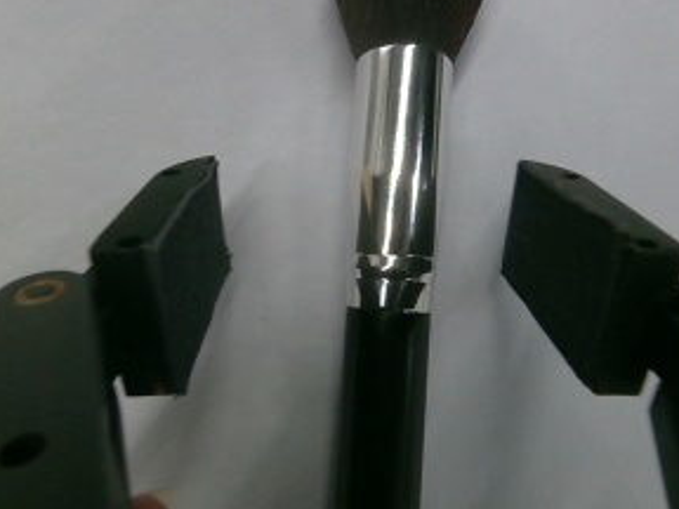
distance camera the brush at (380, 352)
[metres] around 0.095m
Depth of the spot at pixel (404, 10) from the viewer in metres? around 0.096m
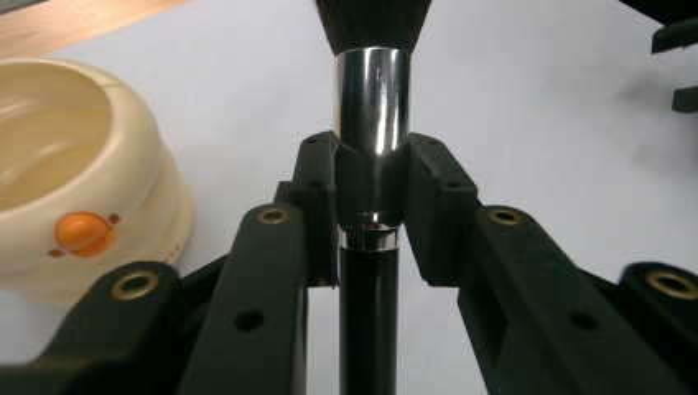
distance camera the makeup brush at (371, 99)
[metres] around 0.099m
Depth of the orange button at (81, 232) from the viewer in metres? around 0.134m
